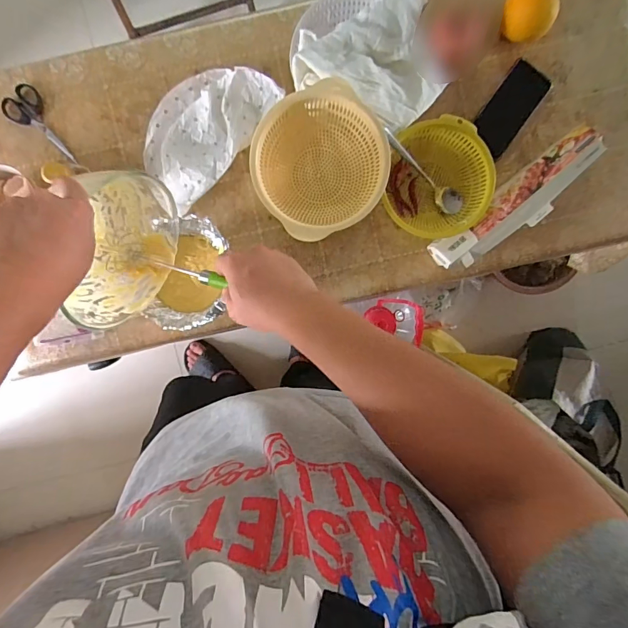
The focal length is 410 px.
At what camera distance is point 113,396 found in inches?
69.97

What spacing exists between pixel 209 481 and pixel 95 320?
32.6 cm

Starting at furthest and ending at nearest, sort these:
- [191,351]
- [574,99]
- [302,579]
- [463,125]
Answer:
1. [191,351]
2. [574,99]
3. [463,125]
4. [302,579]

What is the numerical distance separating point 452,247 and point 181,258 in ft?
1.49

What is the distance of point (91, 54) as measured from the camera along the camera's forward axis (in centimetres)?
69.4

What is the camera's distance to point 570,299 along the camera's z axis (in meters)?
1.30

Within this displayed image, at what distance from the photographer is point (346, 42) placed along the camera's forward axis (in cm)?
66.3

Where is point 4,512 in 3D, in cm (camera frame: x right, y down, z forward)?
(-110.2, 70.6, 145.4)

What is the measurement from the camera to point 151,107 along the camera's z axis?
27.71 inches

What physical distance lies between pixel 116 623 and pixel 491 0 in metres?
0.88

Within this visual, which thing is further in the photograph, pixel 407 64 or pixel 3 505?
pixel 3 505

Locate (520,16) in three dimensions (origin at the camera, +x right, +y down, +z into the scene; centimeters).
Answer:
(32.5, -46.9, 64.4)

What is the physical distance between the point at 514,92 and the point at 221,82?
0.50 meters

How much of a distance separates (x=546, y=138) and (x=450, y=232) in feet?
0.78

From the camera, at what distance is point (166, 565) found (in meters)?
0.23

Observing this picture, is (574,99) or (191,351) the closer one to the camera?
(574,99)

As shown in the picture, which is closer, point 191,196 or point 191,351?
point 191,196

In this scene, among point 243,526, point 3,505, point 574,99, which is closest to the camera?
point 243,526

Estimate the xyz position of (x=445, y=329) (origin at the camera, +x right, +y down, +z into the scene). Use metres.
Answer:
(0.390, 0.046, 1.217)

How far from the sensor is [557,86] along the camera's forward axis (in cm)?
72.7

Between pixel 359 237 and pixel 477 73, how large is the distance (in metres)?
0.34

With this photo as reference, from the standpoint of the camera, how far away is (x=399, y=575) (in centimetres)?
23.2

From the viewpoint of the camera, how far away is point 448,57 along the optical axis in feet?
2.24
